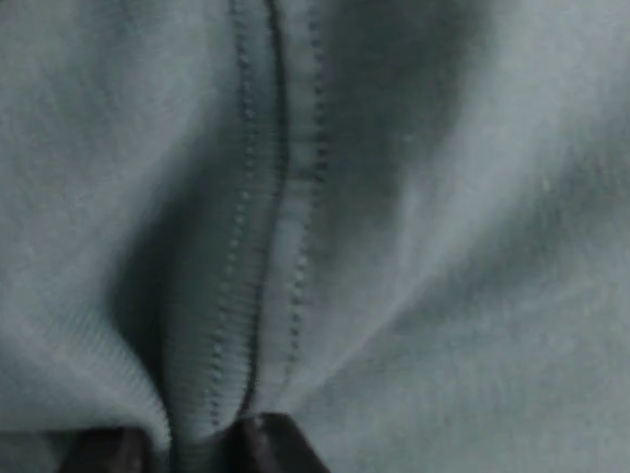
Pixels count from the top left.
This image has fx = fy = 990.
Camera-to-spot at pixel x=592, y=241 range? 12.8 cm
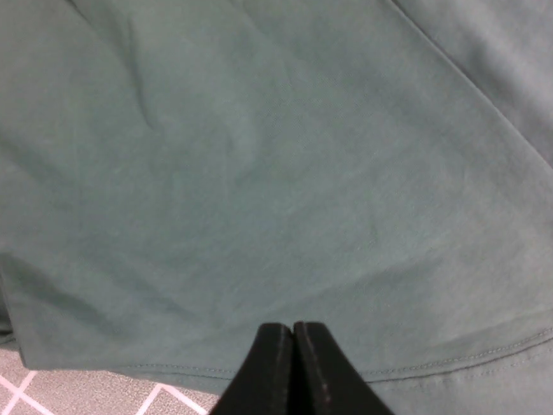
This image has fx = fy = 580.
Camera-to-spot at pixel x=175, y=96 range? 24.6 cm
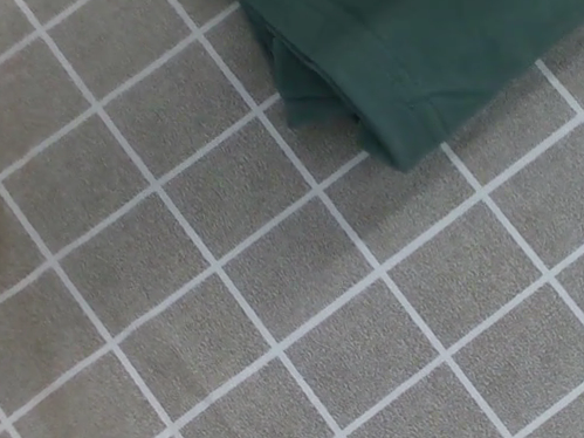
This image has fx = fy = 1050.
Camera-to-spot at pixel x=423, y=57 range? 36.6 cm
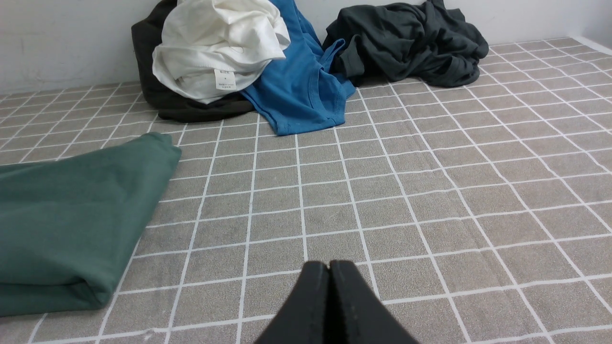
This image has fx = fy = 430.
Camera-to-spot at pixel x=523, y=180 range? 41.7 cm
